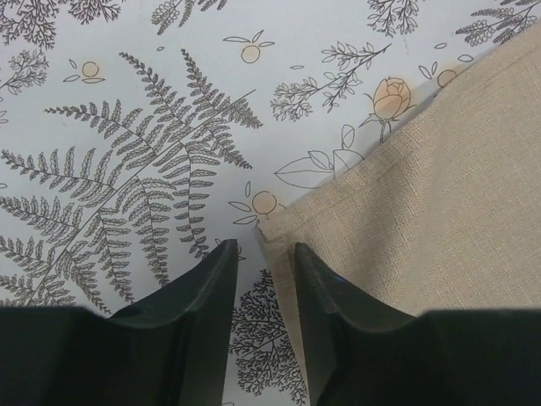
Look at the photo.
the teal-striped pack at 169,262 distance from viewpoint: no teal-striped pack in this image
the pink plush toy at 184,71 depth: no pink plush toy visible
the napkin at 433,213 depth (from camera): 151 millimeters
